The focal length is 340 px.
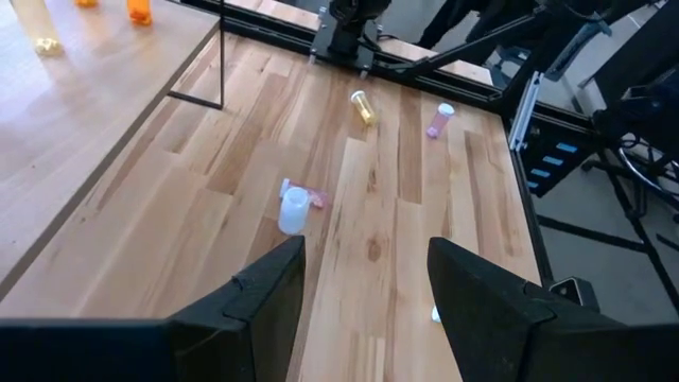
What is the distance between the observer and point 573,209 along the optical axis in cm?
187.8

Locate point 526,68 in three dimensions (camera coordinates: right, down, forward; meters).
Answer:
(0.350, -0.237, 0.644)

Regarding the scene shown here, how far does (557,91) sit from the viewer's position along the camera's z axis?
2.795m

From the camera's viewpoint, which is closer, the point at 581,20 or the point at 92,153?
the point at 92,153

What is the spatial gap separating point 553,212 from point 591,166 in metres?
0.616

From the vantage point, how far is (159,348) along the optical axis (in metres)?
0.034

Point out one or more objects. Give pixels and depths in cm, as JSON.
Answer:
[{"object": "white bottle", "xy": [292, 208], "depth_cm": 39.9}]

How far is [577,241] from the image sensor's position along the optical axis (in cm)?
173.8

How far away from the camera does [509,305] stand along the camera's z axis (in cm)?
6.4

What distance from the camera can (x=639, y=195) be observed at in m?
2.026

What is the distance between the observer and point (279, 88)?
1.986 ft

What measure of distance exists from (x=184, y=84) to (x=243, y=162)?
19.0 centimetres

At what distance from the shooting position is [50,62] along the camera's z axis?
0.316 m

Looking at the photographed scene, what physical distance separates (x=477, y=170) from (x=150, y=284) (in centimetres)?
51.9

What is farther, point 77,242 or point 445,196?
point 445,196

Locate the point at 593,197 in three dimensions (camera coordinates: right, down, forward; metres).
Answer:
(1.475, 0.025, 1.989)

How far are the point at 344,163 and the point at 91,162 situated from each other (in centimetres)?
33.5

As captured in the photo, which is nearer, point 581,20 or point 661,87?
point 581,20
